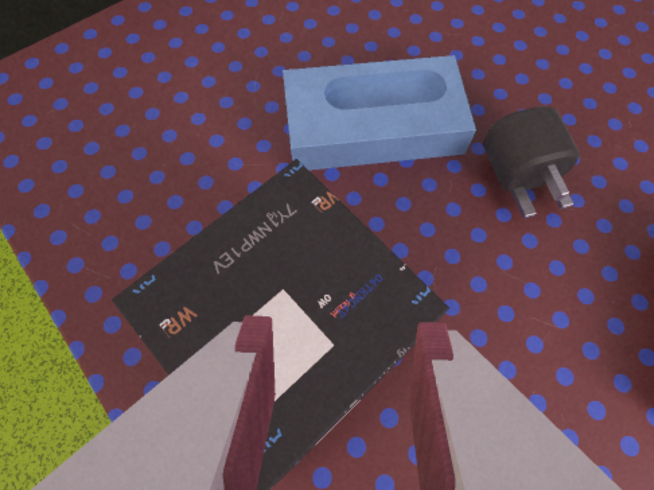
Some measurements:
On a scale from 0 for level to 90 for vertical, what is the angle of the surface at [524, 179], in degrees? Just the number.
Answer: 89
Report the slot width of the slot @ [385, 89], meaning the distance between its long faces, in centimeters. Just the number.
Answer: 2
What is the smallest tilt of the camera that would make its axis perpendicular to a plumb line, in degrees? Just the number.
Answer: 69
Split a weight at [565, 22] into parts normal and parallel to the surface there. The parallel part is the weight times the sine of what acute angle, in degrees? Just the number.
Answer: 0
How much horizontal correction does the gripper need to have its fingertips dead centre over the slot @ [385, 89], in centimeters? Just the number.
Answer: 17
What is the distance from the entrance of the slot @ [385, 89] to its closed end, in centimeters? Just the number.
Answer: 1
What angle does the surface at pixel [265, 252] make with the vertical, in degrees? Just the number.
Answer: 90
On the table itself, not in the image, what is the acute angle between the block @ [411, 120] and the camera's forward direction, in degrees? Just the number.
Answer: 85
